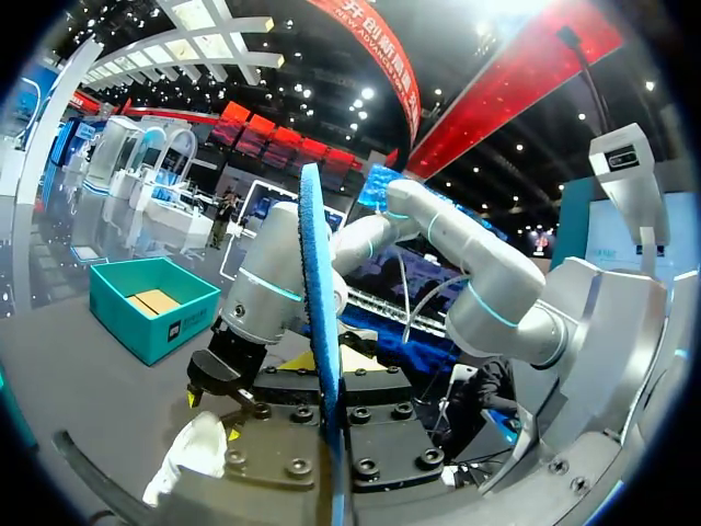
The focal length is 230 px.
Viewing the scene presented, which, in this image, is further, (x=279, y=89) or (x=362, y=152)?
(x=362, y=152)

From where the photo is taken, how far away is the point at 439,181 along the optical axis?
6.180 m

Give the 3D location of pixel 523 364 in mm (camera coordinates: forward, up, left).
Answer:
(392, -246, -435)

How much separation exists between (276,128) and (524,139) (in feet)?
21.589

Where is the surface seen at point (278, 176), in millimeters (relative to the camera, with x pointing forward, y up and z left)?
(6225, 2467, 1845)

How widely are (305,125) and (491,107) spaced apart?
5.300 metres

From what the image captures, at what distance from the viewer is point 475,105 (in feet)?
9.050

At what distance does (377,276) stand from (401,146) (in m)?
4.468

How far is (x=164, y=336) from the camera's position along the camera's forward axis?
426 millimetres

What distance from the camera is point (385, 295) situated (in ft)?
8.339

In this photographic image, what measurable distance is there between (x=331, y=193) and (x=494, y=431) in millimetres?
6393

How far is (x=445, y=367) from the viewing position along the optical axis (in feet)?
7.698

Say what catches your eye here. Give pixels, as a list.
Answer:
- insole (314, 297)

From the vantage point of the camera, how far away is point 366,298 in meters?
2.494

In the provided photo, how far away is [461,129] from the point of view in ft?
11.431

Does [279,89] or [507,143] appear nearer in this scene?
[507,143]

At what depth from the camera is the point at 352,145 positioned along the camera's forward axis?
631.5 centimetres

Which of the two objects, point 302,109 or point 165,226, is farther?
point 302,109
